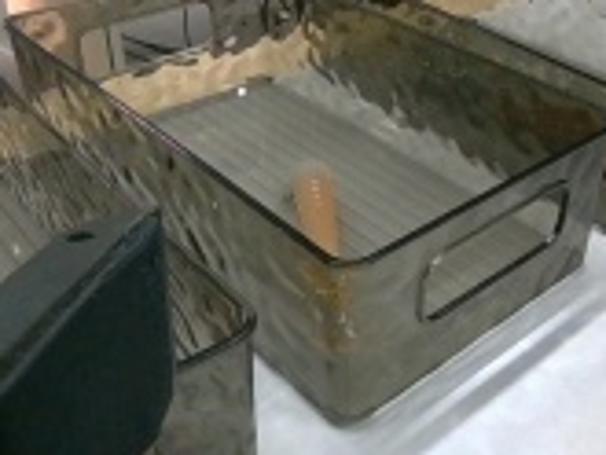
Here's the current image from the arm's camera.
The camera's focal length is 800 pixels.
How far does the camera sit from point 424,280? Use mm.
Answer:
269 millimeters
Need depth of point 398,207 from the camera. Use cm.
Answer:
39.5 centimeters
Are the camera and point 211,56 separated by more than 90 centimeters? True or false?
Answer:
false
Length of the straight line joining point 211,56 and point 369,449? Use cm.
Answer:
28.8 centimeters
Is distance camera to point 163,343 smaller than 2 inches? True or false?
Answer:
false
